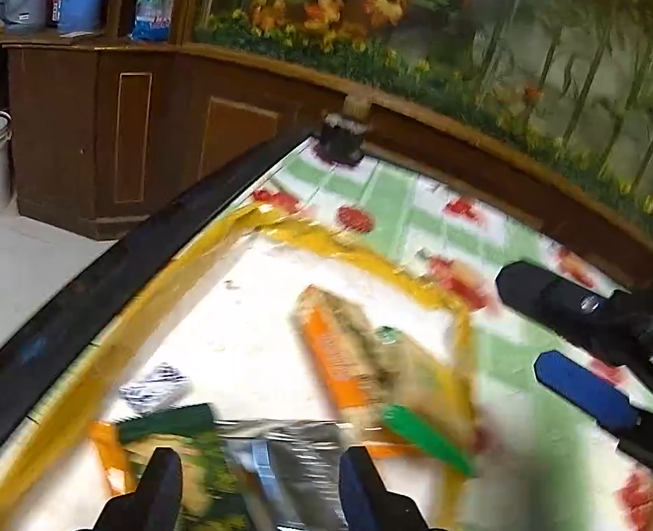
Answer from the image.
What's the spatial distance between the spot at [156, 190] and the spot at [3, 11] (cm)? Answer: 93.2 centimeters
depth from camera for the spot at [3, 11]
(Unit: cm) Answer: 101.9 centimeters
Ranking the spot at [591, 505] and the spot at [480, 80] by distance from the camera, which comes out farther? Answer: The spot at [480, 80]
